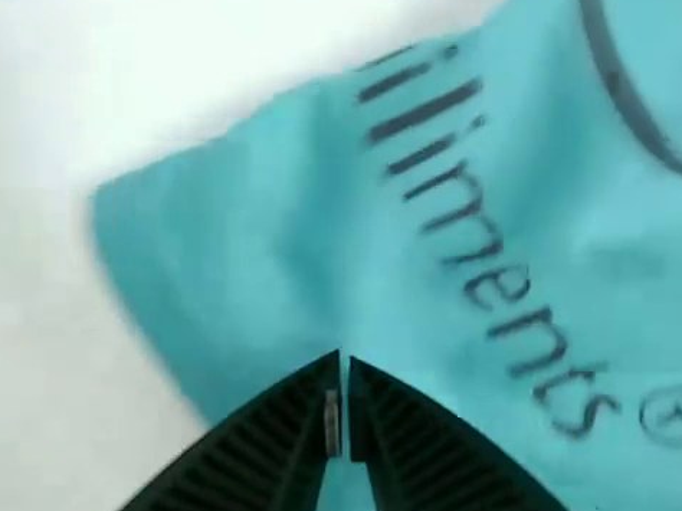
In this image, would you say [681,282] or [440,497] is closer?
[440,497]

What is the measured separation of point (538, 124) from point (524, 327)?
40mm

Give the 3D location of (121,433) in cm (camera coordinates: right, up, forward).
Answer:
(-5.3, -4.3, 16.1)

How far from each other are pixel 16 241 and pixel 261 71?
7.0 centimetres

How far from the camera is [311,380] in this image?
4.82 inches

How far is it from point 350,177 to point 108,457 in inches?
3.75

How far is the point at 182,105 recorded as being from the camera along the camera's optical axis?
139 mm

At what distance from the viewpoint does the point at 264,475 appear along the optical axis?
9.6 centimetres

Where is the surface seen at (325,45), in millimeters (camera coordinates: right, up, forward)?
(-3, 41, 130)

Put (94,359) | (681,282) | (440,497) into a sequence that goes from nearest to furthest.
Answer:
(440,497) → (681,282) → (94,359)

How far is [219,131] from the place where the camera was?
0.454ft

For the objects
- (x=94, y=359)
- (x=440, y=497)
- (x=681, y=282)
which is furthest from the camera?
(x=94, y=359)

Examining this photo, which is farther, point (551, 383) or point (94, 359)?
point (94, 359)

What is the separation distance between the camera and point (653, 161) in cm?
11.6

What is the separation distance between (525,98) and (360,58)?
3.4 cm

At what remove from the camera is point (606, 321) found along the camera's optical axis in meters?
0.126

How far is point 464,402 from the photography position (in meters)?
0.133

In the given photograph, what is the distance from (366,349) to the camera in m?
0.132

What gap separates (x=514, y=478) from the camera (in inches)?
3.66

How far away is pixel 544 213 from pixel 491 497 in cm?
5.6

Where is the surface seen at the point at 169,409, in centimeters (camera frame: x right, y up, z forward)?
(-4.1, -3.7, 15.6)

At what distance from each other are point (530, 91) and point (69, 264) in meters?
0.107

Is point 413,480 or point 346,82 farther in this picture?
point 346,82
